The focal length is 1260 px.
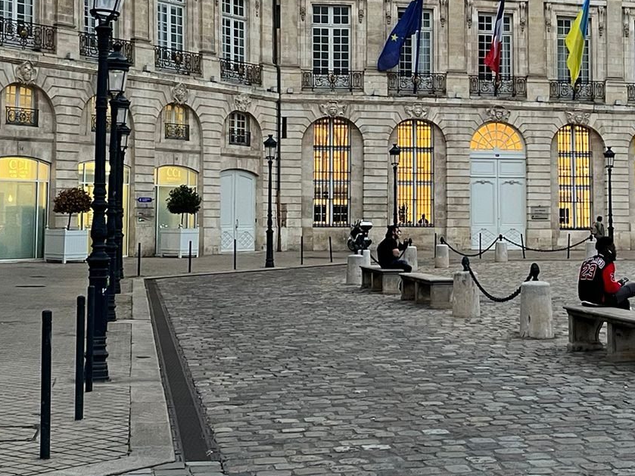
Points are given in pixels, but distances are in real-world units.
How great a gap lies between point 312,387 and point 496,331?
5977mm

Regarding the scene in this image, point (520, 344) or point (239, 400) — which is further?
point (520, 344)

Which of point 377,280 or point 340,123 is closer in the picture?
point 377,280

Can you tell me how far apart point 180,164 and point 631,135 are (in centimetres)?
1960

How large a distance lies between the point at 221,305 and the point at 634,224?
33.1 metres

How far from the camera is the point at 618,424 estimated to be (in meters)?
10.0

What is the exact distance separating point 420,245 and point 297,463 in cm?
4039

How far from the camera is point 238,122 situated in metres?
46.6

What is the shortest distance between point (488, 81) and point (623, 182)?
281 inches

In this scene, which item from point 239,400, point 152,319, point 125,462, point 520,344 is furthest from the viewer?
point 152,319

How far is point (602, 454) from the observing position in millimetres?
8815

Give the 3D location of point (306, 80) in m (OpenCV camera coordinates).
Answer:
(-0.41, -6.10, 48.76)

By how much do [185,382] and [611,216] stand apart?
1608 inches

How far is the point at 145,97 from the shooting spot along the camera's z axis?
4166 cm

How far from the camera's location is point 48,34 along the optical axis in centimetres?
3877

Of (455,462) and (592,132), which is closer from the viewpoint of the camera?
(455,462)

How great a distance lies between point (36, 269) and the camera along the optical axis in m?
33.5

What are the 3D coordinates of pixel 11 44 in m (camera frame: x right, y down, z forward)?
(-9.06, -5.78, 37.88)

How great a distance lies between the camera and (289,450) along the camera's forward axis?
914 centimetres

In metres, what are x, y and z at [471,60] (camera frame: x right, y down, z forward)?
(6.22, -7.17, 50.49)

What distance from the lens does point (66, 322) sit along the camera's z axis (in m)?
18.9

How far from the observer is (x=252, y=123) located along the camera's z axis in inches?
1854

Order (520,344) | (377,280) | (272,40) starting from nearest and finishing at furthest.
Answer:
(520,344) → (377,280) → (272,40)
